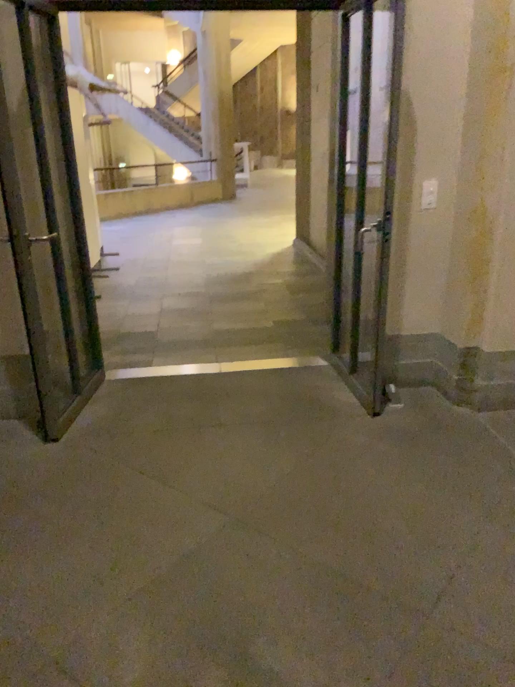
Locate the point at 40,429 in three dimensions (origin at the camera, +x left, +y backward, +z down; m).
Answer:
(1.15, -3.03, 0.50)

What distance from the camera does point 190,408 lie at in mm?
3291

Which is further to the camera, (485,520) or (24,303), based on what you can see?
(24,303)

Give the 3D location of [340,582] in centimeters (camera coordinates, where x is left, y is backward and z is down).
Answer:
(-29, -199, 86)

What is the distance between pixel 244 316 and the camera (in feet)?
15.8

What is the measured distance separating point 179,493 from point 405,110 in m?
2.24

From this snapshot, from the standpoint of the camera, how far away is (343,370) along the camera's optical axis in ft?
11.6

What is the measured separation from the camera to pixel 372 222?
10.5 ft

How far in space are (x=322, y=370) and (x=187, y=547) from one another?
5.95ft

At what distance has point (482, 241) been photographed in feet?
9.80

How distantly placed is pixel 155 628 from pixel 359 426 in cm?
156

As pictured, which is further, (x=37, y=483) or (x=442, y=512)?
(x=37, y=483)

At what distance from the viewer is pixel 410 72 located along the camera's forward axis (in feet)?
9.64

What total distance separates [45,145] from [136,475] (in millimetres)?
1777

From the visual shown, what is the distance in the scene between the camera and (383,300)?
334 cm

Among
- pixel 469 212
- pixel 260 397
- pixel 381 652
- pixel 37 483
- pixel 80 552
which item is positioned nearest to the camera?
pixel 381 652

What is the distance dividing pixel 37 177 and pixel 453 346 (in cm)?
245

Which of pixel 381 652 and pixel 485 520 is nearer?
pixel 381 652

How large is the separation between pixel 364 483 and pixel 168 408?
1.26m

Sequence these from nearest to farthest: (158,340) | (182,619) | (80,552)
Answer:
1. (182,619)
2. (80,552)
3. (158,340)

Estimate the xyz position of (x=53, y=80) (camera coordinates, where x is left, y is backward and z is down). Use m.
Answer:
(1.13, -3.19, -1.43)

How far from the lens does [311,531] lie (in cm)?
225

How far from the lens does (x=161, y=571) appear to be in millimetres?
2059
